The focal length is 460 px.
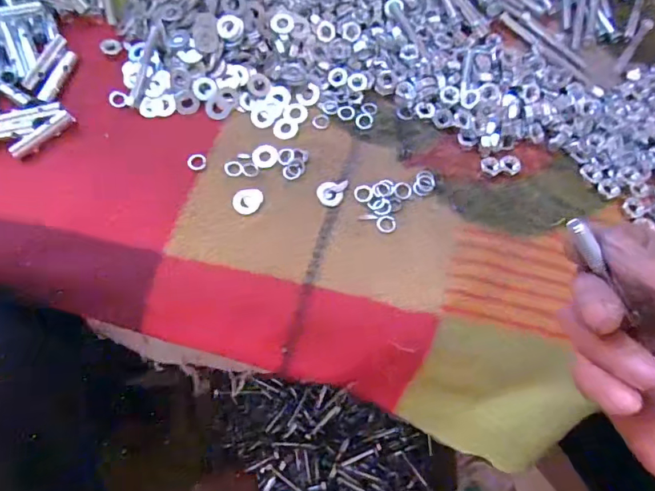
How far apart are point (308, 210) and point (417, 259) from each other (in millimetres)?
75

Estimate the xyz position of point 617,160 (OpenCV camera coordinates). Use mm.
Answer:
(191, -56, 301)

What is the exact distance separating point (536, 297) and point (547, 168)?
0.094 metres

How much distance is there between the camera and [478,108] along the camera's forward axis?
0.305m

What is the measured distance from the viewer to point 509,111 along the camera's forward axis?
308 mm

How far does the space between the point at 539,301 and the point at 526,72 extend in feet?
0.519

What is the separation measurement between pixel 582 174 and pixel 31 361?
0.432 meters

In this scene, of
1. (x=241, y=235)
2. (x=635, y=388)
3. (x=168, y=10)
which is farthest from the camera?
(x=168, y=10)

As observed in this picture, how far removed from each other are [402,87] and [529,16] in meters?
0.113

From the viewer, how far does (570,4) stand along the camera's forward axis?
339mm

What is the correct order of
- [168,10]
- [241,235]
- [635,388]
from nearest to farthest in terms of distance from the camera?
1. [635,388]
2. [241,235]
3. [168,10]

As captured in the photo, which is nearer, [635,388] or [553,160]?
[635,388]

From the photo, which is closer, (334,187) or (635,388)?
(635,388)

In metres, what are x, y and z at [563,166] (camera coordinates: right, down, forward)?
(0.159, -0.054, 0.307)

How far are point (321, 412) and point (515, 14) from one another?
473 mm

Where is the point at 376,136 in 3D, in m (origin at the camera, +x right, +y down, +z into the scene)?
(0.034, -0.075, 0.311)

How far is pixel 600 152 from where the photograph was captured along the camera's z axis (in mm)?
304

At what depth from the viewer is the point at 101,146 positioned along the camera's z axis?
0.305 metres

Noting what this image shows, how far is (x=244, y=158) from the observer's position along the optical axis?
30.3 centimetres

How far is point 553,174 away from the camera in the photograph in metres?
0.306

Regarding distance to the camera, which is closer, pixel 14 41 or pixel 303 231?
pixel 303 231

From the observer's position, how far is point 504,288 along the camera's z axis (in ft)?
0.903

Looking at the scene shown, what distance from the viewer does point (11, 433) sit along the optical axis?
0.341 m
